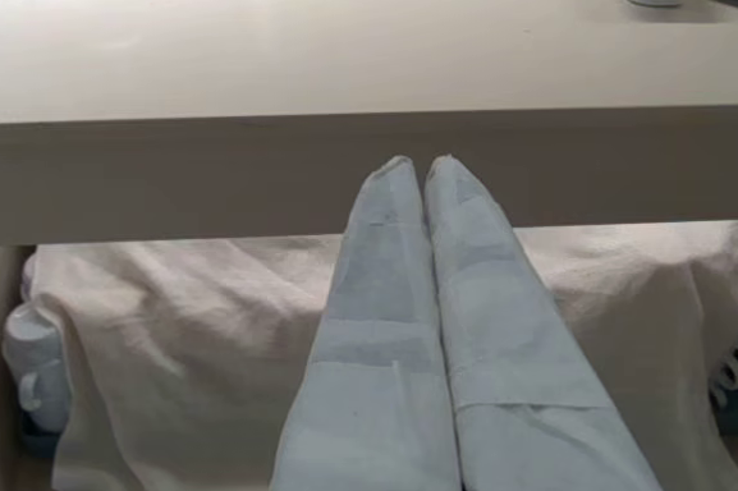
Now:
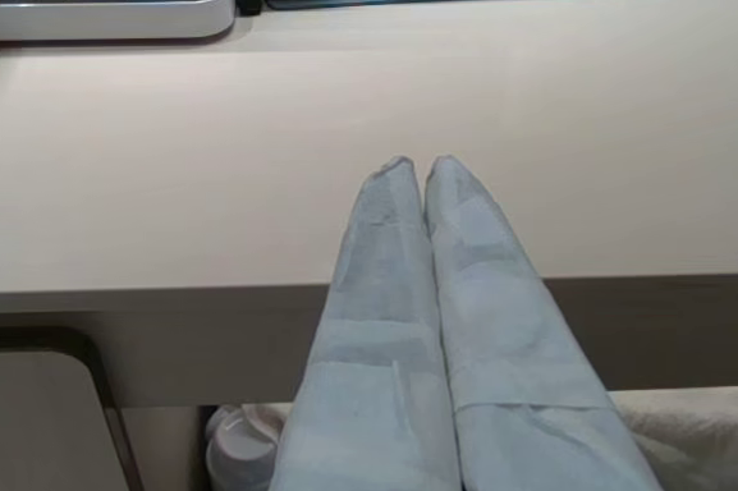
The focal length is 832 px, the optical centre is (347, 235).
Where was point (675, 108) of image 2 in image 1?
[322, 4]
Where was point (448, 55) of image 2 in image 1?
out of view
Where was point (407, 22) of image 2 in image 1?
out of view
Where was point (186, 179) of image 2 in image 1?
out of view
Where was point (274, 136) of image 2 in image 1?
out of view
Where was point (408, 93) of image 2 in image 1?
out of view
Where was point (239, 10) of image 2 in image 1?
out of view
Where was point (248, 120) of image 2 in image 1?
out of view
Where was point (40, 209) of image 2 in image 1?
out of view
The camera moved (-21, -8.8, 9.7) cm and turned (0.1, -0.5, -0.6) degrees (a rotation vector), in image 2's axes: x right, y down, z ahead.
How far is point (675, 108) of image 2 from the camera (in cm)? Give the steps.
In image 1: (322, 4)
Lens distortion: small
Corrected for the turn = (322, 4) rotated by (-0.1, 0.5, 0.6) degrees = (332, 5)
Disparity in x = 332 − 675 = -343 px
Pixels from centre = 332 − 347 = -15 px
Depth = (focal length × move right − pixels from centre × move ahead) / disparity = (832 × (-21) − (-15) × 9.7) / (-343) = (-17472 − (-145.5)) / (-343) = -17326.5 / (-343) = 50.5 cm
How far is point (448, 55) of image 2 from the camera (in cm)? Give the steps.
In image 1: out of view, so can't triangulate
Estimated depth ≈ 54.2 cm
